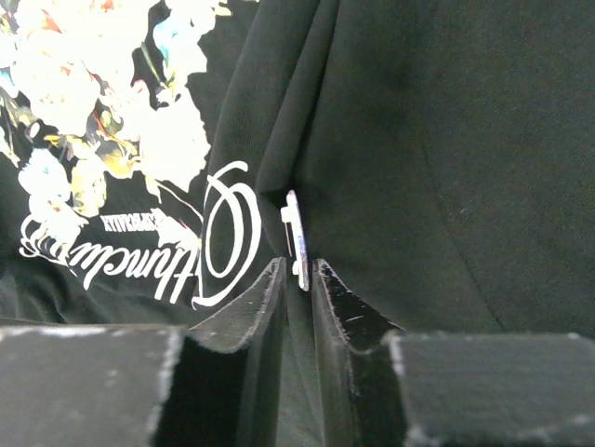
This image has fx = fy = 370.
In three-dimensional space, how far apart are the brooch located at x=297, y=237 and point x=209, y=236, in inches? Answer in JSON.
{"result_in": 1.8}
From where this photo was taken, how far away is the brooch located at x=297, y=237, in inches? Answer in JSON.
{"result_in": 6.1}
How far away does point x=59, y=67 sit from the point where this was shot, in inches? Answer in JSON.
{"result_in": 8.0}
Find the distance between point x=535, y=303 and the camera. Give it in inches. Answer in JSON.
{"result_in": 5.6}
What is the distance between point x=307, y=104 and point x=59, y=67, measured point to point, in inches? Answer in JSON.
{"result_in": 6.2}
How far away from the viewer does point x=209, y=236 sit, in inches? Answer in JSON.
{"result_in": 6.7}
